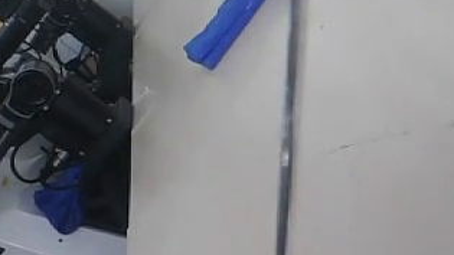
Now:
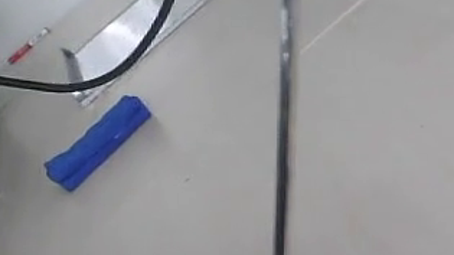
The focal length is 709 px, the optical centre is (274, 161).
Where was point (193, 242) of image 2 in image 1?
[335, 80]
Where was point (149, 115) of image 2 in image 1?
out of view
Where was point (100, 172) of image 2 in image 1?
[236, 45]
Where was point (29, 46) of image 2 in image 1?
out of view
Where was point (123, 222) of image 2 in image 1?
[264, 82]
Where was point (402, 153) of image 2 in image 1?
out of view
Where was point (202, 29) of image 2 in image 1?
out of view
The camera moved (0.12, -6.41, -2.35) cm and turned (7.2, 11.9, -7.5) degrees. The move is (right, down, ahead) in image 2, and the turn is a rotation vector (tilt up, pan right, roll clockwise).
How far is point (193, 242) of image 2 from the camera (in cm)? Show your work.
In image 1: (335, 80)
Lens distortion: small
Corrected for the turn = (335, 80) rotated by (-7.2, -11.9, 7.5) degrees = (192, 168)
Parallax in y = 168 − 242 = -74 px
Pixels from centre = 168 − 161 = 7 px
Depth = (focal length × move down − pixels from centre × move ahead) ÷ parallax = (709 × (-6.41) − 7 × (-2.35)) ÷ (-74) = (-4544.69 − (-16.45)) ÷ (-74) = -4528.24 ÷ (-74) = 61.2 cm
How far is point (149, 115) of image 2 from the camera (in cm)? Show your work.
In image 1: out of view, so can't triangulate
Depth ≈ 91.8 cm
